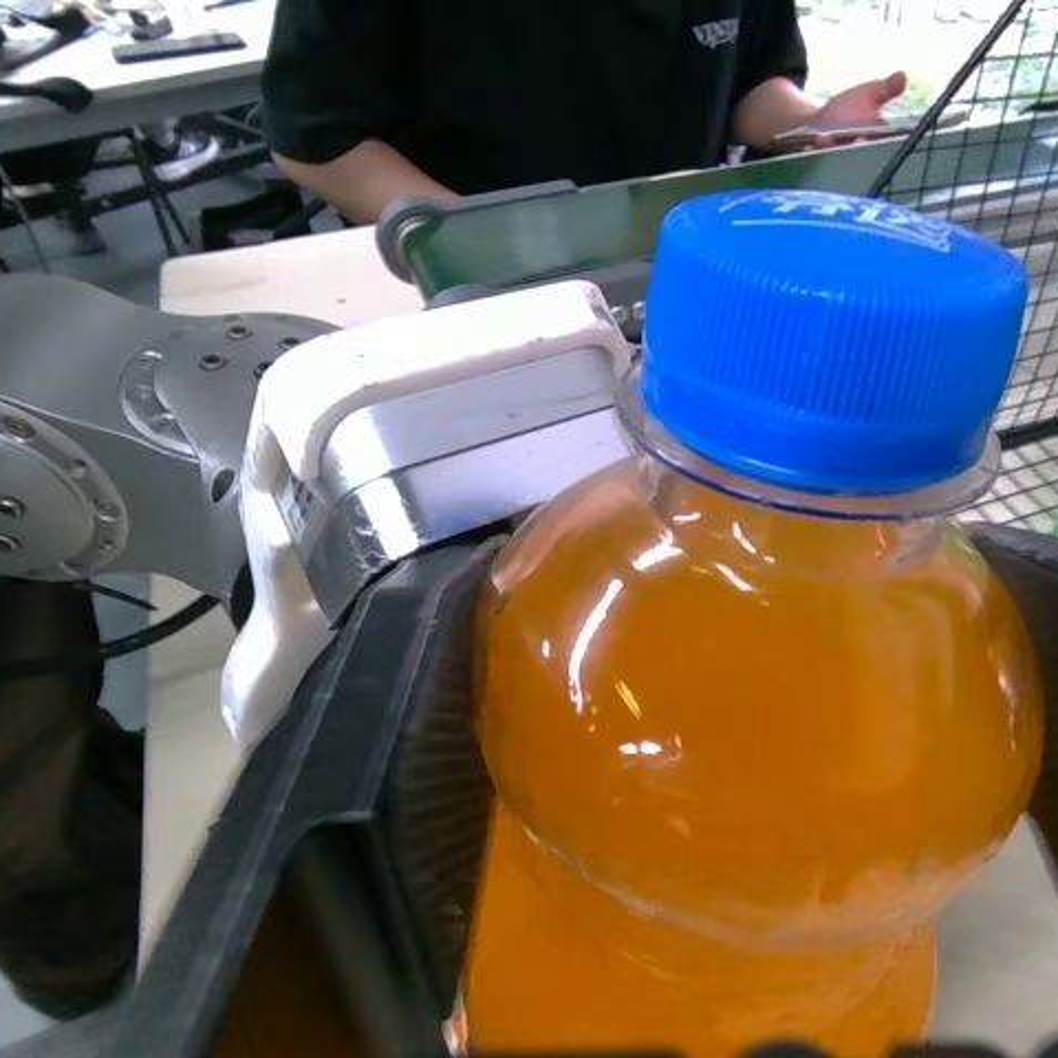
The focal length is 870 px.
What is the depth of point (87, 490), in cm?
19.2
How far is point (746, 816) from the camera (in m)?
0.074
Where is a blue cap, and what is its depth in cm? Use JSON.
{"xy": [832, 336], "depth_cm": 5.8}
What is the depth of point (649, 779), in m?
0.074
